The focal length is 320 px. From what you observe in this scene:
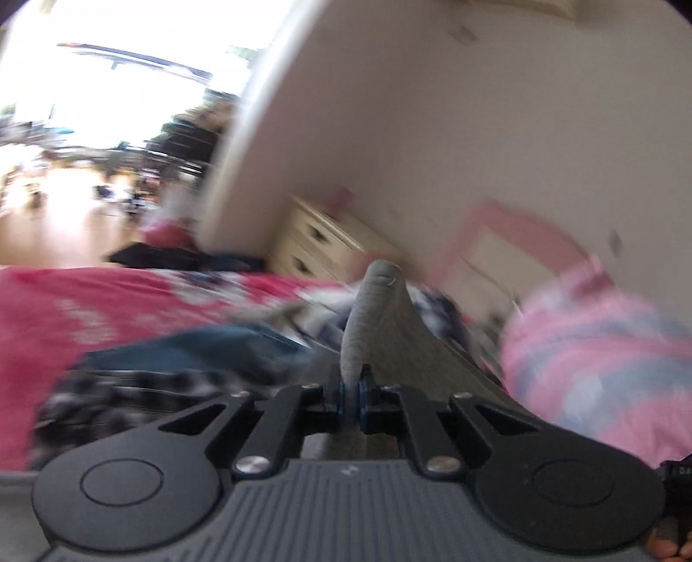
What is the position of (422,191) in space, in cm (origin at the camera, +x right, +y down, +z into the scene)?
(41.4, -59.0, 169.1)

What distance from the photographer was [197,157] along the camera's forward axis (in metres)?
1.687

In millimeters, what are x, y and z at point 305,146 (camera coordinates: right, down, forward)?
(-228, -819, 1609)

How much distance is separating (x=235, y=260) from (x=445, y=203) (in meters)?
1.190

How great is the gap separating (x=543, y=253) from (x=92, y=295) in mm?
1576

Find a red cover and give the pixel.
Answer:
(39, 311)

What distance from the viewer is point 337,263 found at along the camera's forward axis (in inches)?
57.98

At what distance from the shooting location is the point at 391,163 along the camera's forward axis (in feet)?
5.924

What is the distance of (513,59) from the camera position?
1242 mm

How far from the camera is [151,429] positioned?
0.064 m

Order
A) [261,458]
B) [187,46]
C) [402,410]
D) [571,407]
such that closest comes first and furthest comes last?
[261,458]
[402,410]
[571,407]
[187,46]

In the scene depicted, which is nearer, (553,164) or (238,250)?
(553,164)

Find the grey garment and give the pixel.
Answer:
(368, 320)

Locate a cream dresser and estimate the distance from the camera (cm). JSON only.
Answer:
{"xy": [320, 246], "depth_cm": 155.3}

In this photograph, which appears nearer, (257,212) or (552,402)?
(552,402)

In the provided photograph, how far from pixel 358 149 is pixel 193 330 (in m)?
1.563

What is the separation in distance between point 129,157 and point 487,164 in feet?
6.948

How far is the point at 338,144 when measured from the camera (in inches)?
66.65

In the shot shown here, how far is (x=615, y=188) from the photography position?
3.363 ft

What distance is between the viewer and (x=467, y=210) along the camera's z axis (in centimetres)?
152.4
